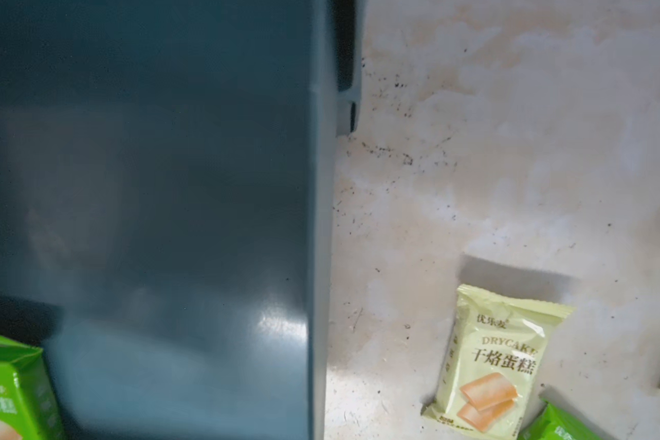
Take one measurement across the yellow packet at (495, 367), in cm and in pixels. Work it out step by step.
Physical span ≈ 7.7 cm
Edges: (475, 437), (515, 299)
Span in pixels = √((515 - 475)² + (437 - 299)²) = 144 px
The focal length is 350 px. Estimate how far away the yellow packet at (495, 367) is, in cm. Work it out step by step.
Depth = focal length · physical span / span in pixels = 350 · 7.7 / 144 = 18.7 cm
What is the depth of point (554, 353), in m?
0.193
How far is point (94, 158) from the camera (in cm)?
13.9
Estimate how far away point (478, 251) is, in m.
0.186
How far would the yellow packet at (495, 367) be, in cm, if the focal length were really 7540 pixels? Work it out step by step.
Depth = focal length · physical span / span in pixels = 7540 · 7.7 / 144 = 403.2 cm
